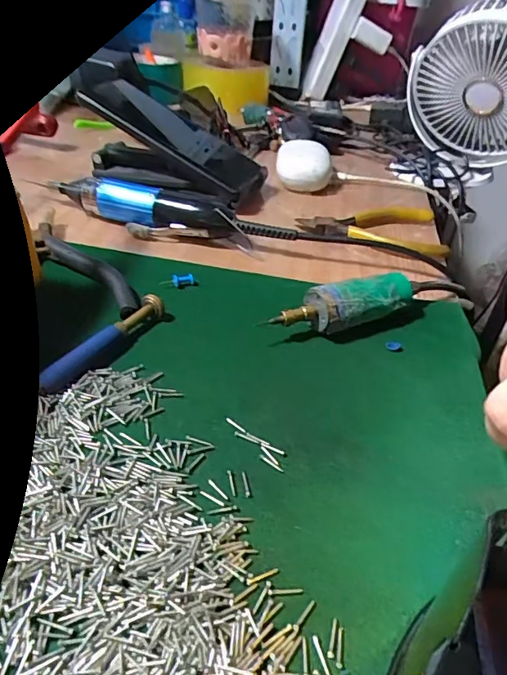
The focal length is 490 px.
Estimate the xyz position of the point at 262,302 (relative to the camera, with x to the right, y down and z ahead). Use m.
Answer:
(0.006, -0.023, 0.321)

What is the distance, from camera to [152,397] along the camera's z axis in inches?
9.57

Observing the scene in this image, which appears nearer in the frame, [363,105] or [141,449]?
[141,449]

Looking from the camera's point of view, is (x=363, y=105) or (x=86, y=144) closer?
(x=86, y=144)

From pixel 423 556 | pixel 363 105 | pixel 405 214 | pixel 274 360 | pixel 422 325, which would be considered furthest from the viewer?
pixel 363 105

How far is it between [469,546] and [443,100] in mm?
496

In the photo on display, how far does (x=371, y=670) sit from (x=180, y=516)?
8.3cm

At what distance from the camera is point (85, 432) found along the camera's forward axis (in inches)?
8.78

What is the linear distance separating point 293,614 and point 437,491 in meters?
0.09

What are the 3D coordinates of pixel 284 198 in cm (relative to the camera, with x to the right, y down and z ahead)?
(3.0, -13.3, 47.6)

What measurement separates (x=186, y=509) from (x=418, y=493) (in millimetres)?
99

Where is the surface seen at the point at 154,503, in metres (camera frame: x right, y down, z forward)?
(-0.039, 0.066, 0.195)

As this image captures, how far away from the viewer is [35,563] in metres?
0.17

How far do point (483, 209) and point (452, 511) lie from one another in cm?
102.7

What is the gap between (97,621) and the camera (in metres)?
0.16

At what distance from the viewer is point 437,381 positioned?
27.2cm

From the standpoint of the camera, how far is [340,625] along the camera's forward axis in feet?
0.55

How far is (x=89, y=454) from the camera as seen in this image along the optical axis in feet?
0.70

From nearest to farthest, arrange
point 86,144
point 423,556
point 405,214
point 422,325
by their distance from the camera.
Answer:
point 423,556 → point 422,325 → point 405,214 → point 86,144

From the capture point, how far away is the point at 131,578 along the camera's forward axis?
0.562 feet

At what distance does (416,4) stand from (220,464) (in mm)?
964

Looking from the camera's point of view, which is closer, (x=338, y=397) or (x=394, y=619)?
(x=394, y=619)

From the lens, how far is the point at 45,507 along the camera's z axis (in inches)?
7.46
